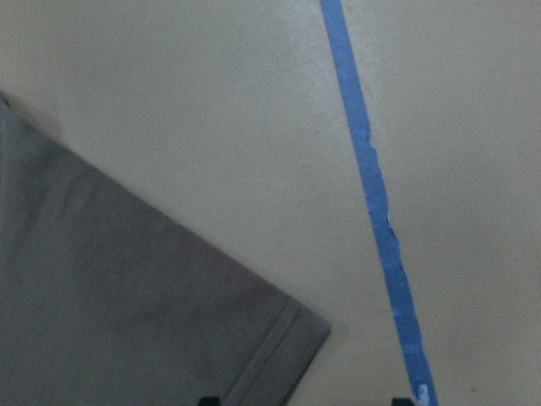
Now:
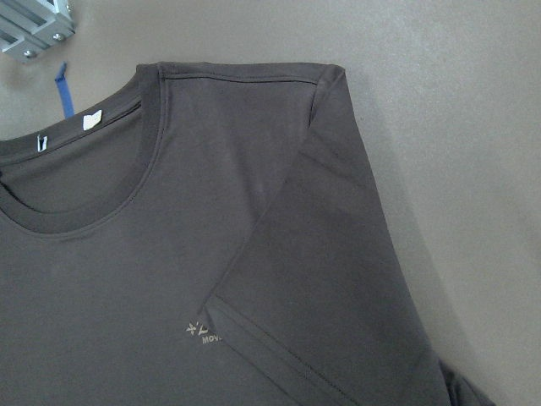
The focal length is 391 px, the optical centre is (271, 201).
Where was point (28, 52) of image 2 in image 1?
out of view
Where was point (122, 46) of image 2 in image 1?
out of view
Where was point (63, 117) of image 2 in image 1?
out of view
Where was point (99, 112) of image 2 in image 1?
out of view
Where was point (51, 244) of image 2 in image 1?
out of view
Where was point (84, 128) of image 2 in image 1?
out of view
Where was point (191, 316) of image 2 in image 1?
out of view
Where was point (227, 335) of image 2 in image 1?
out of view
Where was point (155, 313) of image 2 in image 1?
out of view
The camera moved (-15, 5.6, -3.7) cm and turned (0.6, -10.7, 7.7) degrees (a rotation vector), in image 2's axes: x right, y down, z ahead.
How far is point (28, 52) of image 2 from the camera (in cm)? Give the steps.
Same point in image 1: out of view, so can't triangulate
Depth ≈ 34.1 cm
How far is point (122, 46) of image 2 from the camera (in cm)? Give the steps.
Same point in image 1: out of view, so can't triangulate
Depth ≈ 33.0 cm
